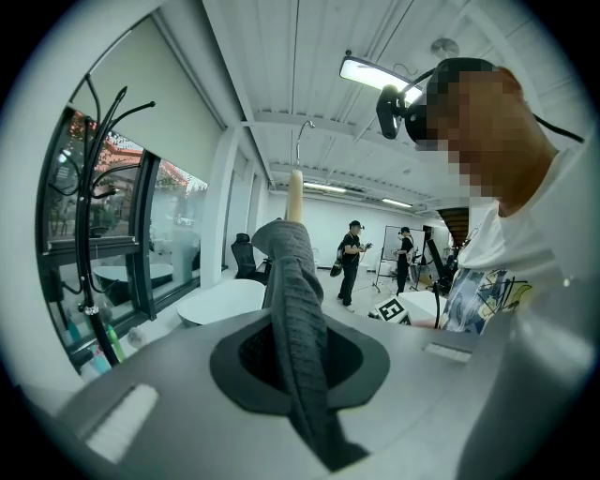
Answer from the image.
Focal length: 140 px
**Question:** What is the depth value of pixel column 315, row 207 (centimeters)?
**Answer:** 435.6 centimeters

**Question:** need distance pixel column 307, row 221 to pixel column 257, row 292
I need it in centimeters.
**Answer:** 312.5 centimeters

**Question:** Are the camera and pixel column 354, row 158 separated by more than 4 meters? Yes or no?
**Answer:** no

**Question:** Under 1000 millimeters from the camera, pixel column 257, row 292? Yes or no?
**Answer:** no

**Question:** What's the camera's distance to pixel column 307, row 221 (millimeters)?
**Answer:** 4375 millimeters

